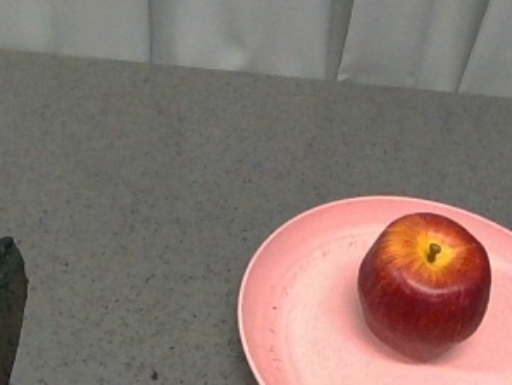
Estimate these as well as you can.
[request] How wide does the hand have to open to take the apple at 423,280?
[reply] roughly 0.082 m
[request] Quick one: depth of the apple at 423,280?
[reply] roughly 0.391 m
